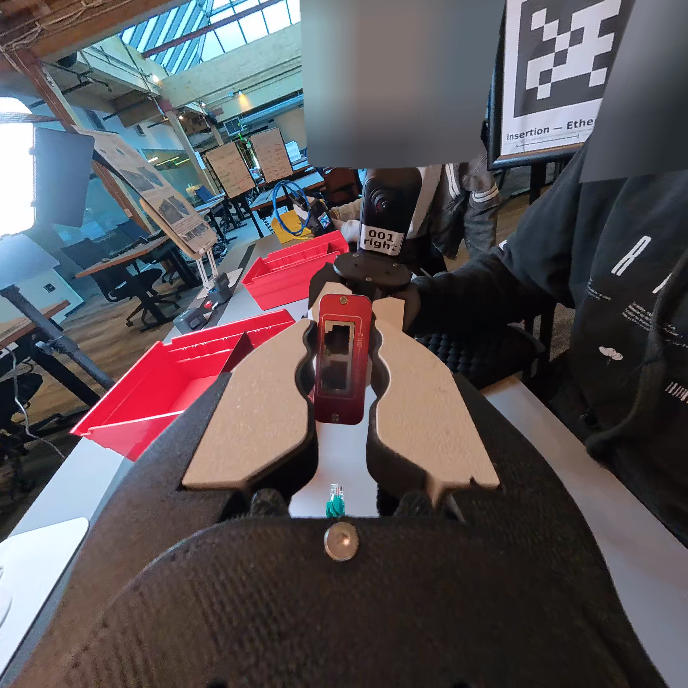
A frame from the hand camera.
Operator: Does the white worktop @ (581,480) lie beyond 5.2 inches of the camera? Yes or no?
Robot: Yes
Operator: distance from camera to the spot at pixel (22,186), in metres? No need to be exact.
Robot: Approx. 0.50 metres
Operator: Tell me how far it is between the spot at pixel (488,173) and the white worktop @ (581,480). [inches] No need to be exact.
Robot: Approx. 35 inches
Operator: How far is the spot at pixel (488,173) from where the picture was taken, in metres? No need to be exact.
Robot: Approx. 0.86 metres
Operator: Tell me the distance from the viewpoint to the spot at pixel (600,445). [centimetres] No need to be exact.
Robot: Approx. 25 centimetres
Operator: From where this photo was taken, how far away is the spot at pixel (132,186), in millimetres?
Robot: Approx. 899 millimetres
